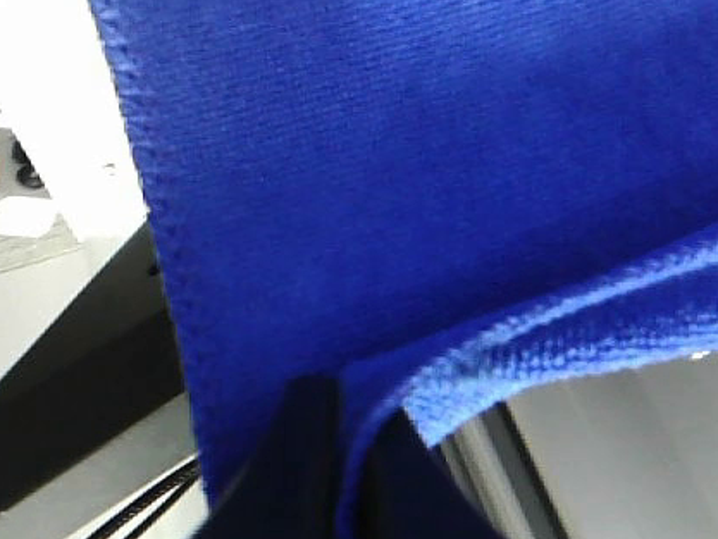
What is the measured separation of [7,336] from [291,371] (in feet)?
5.484

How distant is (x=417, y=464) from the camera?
0.307 ft

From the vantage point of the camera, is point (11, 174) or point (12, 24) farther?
point (11, 174)

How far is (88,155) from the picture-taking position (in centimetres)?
46.5

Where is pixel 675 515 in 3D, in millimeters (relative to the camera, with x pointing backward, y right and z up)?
(-356, 127, -99)

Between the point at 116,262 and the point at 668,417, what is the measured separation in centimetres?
23.9

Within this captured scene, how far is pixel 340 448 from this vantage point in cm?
9.9

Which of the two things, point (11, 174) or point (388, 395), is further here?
point (11, 174)

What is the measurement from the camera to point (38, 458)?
0.240 m

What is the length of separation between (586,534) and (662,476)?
0.132 ft

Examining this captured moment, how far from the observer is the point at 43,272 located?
1.687 metres

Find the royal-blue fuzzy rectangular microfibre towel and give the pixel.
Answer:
[477, 68]

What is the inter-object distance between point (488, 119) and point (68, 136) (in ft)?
1.206

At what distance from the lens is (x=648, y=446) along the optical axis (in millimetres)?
366

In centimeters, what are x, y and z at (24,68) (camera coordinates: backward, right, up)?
(-39.7, -15.9, 9.6)

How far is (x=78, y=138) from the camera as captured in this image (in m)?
0.451

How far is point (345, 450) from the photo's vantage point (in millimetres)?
99

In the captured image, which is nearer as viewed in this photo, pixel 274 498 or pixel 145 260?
pixel 274 498
